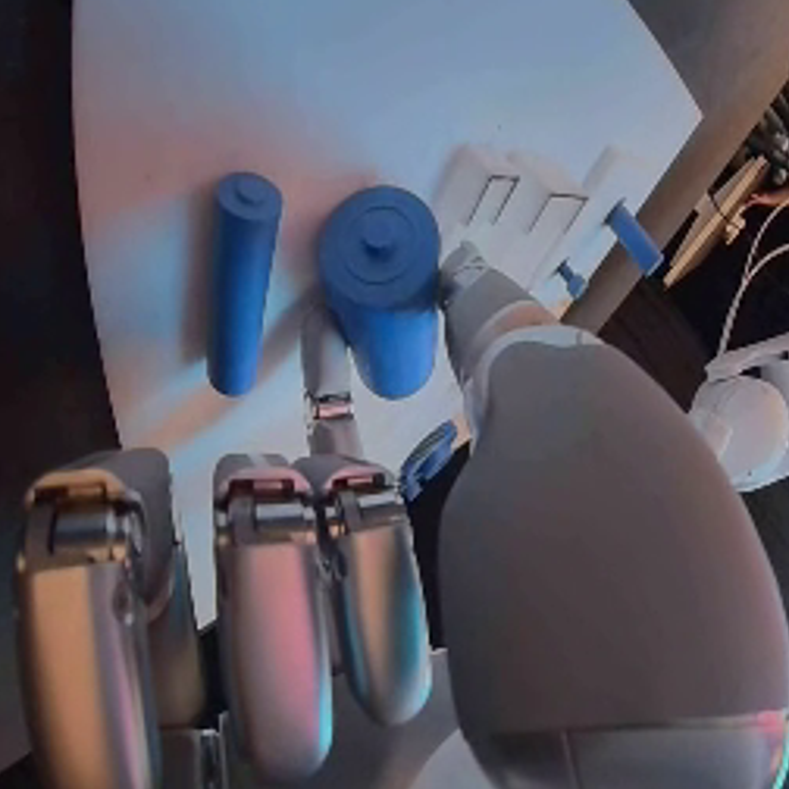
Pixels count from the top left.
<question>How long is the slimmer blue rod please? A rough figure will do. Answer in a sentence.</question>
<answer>Measured along its longest side, the slimmer blue rod is about 49 mm.</answer>
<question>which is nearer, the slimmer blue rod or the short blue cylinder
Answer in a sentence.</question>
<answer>Depth-wise, of the slimmer blue rod and the short blue cylinder, the nearer is the slimmer blue rod.</answer>
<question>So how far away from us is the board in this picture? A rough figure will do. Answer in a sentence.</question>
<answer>As far as I can tell, the board is 71 mm from the camera.</answer>
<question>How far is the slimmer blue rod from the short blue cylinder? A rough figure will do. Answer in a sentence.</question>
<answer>The real-world distance between the slimmer blue rod and the short blue cylinder is approximately 42 mm.</answer>
